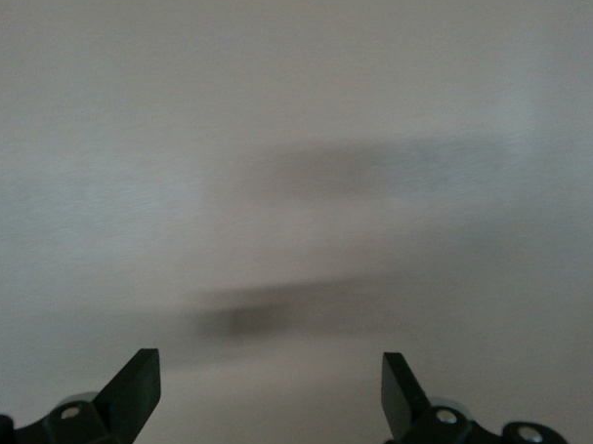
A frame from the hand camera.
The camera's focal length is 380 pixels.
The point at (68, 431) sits 10 cm from the camera.
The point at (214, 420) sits 23 cm from the camera.
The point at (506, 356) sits 24 cm from the camera.
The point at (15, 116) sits 20 cm from the camera.
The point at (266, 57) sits 21 cm from the camera.
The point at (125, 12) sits 20 cm from the camera.
